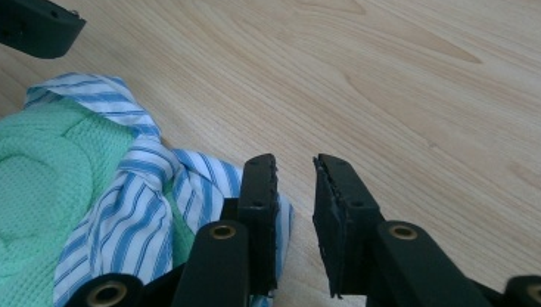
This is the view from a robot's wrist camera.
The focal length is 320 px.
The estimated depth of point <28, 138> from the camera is 4.9 inches.
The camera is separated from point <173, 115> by 6.7 inches.
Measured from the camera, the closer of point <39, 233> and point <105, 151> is point <39, 233>.
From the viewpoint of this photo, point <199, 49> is 7.5 inches away.
